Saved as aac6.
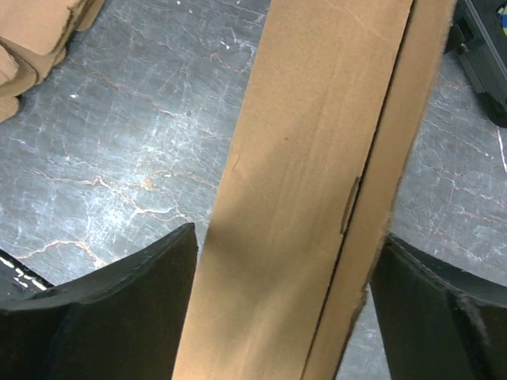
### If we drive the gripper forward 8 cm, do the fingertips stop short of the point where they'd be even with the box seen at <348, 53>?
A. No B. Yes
A.

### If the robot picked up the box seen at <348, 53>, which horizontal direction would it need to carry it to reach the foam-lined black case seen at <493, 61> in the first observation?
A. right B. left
A.

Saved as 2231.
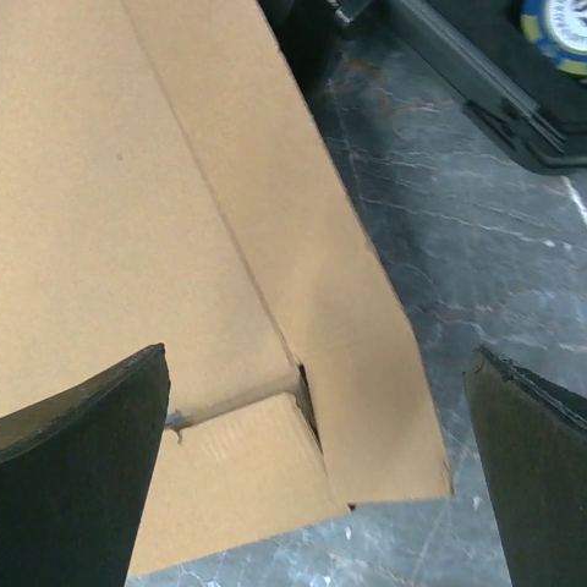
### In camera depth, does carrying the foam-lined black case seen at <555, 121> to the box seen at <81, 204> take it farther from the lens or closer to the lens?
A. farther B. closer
A.

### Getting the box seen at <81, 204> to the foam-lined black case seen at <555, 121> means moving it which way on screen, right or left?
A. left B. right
B.

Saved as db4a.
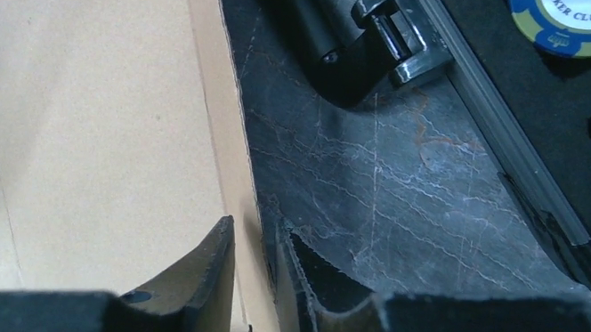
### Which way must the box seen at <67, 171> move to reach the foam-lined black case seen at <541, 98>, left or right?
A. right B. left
A.

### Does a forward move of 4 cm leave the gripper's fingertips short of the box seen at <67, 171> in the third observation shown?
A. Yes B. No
A.

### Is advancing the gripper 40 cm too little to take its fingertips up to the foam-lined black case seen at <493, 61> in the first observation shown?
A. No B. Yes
A.

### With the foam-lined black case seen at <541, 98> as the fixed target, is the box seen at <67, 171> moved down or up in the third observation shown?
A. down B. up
B.

